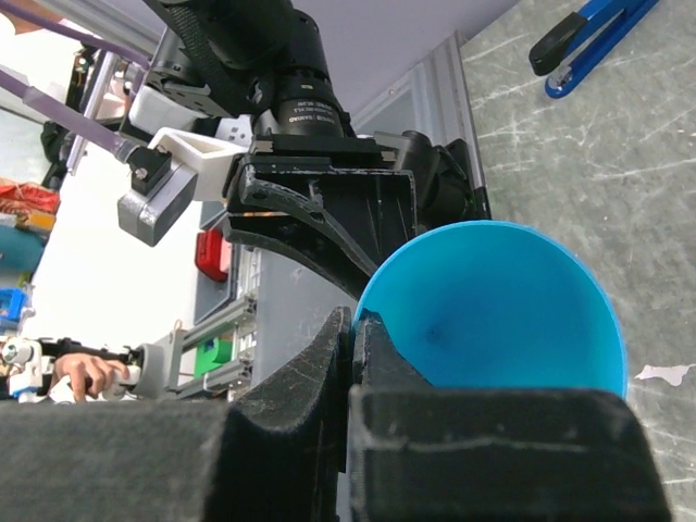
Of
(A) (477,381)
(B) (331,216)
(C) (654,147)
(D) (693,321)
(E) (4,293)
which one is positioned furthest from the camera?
(E) (4,293)

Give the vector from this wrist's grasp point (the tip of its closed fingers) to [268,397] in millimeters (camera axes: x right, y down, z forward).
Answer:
(-17, 5, -70)

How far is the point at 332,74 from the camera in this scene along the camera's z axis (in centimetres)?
75.9

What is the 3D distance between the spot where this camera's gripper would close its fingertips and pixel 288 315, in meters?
0.67

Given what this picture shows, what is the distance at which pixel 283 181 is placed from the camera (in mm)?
250

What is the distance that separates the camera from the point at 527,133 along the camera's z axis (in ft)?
1.76

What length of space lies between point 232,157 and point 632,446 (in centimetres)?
26.9

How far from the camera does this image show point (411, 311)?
0.17 m

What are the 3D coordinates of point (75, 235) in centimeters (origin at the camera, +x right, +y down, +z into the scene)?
(-141.6, -13.4, 253.8)

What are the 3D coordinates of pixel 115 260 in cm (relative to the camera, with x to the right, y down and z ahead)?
(-124.1, -0.4, 260.2)

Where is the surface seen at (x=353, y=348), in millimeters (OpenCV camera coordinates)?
(2, 21, 116)

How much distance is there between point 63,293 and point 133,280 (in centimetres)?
33.5

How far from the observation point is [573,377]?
0.478 feet

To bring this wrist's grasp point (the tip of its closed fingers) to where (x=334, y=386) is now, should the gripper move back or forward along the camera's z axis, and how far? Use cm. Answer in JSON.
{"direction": "back", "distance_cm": 6.4}

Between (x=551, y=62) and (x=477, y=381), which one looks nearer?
(x=477, y=381)

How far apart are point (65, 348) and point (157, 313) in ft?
5.16

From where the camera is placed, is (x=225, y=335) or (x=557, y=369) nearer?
(x=557, y=369)

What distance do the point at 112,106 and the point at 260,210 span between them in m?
0.78

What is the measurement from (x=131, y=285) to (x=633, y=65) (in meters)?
2.60

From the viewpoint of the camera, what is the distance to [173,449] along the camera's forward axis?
0.03 metres

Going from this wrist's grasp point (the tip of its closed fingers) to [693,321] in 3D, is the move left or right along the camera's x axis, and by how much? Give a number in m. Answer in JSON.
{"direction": "right", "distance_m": 0.271}

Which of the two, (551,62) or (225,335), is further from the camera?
(225,335)

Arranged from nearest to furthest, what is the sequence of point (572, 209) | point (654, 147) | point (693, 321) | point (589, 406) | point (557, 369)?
point (589, 406) → point (557, 369) → point (693, 321) → point (654, 147) → point (572, 209)

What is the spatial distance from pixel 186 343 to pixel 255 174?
900mm

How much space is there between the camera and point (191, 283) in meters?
2.83

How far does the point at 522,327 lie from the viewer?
6.34 inches

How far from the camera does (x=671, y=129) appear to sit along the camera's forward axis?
1.350 feet
